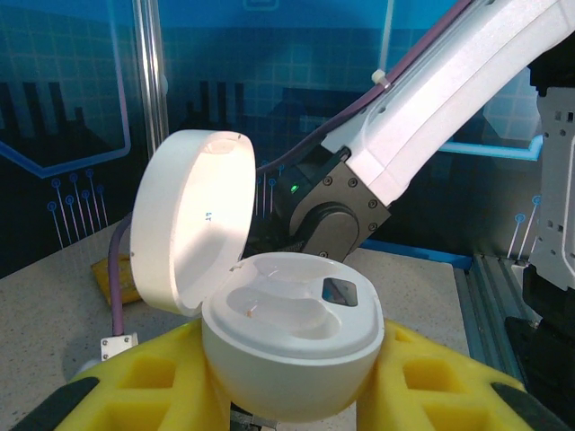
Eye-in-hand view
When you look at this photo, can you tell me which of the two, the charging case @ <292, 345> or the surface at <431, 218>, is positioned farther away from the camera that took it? The surface at <431, 218>
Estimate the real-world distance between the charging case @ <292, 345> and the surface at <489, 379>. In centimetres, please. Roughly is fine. 4 cm
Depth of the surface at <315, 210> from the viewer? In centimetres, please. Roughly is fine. 23 cm
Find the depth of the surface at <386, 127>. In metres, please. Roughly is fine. 0.23 m
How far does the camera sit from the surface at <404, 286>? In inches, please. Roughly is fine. 23 in
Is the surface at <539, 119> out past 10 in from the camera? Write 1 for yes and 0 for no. 1
